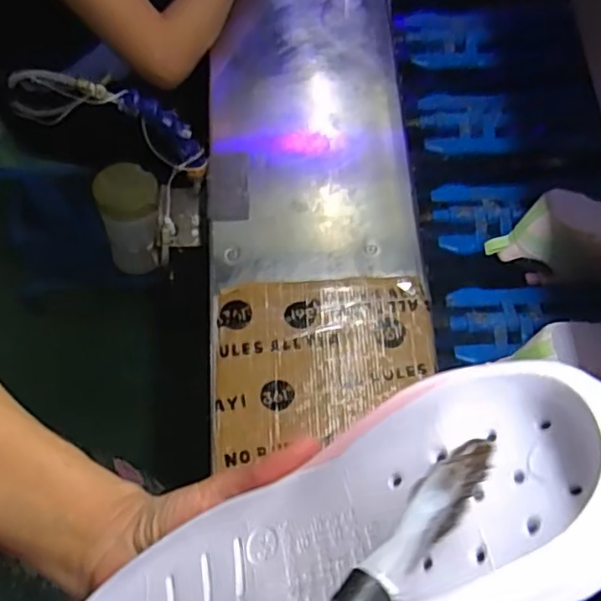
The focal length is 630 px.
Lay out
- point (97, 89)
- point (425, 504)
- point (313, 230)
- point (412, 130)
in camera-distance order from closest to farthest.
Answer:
point (425, 504) < point (97, 89) < point (313, 230) < point (412, 130)

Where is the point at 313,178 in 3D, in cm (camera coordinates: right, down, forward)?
(1.6, -13.9, 74.1)

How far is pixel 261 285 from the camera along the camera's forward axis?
26.93 inches

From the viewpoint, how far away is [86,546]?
28.6 centimetres

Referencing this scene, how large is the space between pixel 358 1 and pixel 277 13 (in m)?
0.10

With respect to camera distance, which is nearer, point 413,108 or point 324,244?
point 324,244

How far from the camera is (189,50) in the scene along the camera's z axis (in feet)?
2.52

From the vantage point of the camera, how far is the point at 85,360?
161.5cm

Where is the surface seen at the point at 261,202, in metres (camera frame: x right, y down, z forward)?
(-0.044, -0.110, 0.735)

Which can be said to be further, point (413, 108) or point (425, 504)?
point (413, 108)

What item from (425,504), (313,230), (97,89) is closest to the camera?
(425,504)

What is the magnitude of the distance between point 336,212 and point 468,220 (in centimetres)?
16.1

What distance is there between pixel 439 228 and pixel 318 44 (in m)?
0.27

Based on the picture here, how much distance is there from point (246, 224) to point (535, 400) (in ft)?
1.76

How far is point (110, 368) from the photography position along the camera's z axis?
5.343 feet

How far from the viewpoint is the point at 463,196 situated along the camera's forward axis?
0.76m

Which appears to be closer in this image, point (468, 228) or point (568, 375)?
point (568, 375)

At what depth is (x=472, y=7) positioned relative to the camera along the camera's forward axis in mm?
858

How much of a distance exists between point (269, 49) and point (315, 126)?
0.12m

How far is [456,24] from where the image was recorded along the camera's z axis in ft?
2.78

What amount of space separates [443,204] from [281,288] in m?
0.23

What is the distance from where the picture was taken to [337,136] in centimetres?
76.6

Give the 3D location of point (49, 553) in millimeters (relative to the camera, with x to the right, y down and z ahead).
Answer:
(-118, 119, 290)
